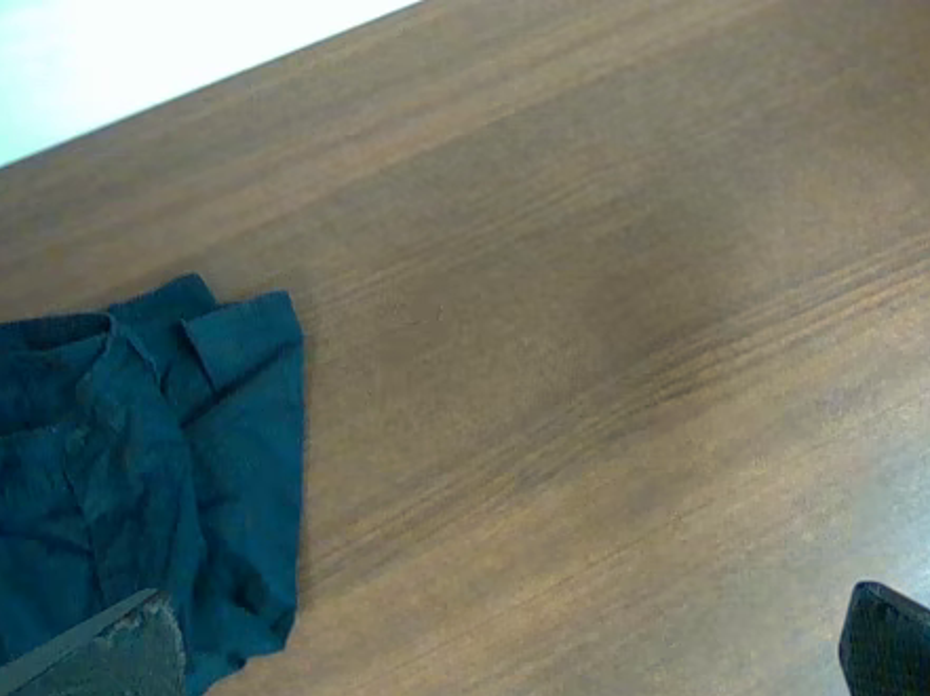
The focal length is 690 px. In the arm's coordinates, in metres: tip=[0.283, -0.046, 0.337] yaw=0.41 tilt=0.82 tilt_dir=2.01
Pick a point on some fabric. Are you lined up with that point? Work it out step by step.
Fabric: pixel (72, 456)
Going straight down, the gripper lands at: (527, 635)
Error right in the image ≈ -0.276 m
Error up in the image ≈ 0.097 m
Image right, in the arm's axes = (cos(yaw), sin(yaw)) = (cos(0.41), sin(0.41)) = (0.917, 0.399)
Image up, in the arm's axes = (-sin(yaw), cos(yaw)) = (-0.399, 0.917)
Move = error right * image right + error up * image up = -0.276 * (0.917, 0.399) + 0.097 * (-0.399, 0.917) = (-0.292, -0.021) m
New position = tip + move = (0.283, -0.046) + (-0.292, -0.021) = (-0.009, -0.067) m
Distance to move = sqrt((-0.292)^2 + (-0.021)^2) = 0.293 m
Lined up (within 0.02 m)? 0.293 >= 0.02, so no
